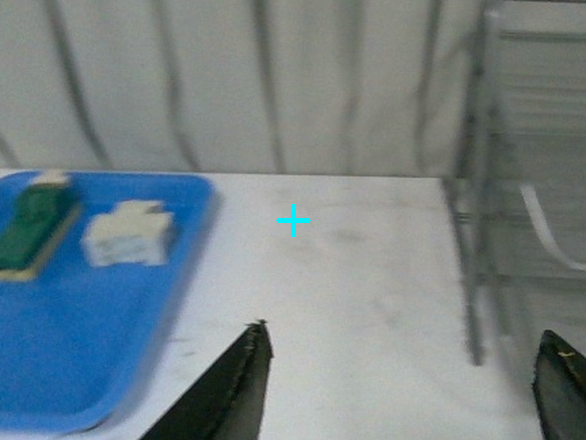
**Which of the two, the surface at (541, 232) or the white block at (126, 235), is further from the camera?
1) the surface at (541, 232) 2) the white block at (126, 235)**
2) the white block at (126, 235)

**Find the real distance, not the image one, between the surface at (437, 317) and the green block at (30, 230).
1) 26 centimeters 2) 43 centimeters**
2) 43 centimeters

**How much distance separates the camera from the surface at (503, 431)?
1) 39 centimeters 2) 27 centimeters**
1) 39 centimeters

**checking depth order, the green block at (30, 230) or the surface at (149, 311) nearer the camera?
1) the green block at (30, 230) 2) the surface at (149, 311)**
2) the surface at (149, 311)

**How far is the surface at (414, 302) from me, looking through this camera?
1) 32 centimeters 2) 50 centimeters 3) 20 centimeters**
2) 50 centimeters

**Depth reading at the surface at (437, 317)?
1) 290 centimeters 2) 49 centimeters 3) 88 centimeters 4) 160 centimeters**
2) 49 centimeters

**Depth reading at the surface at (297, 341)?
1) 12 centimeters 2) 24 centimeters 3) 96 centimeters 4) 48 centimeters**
4) 48 centimeters

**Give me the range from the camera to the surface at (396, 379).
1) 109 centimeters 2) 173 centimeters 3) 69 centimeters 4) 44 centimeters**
4) 44 centimeters

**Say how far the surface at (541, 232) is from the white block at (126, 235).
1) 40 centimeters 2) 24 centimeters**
1) 40 centimeters

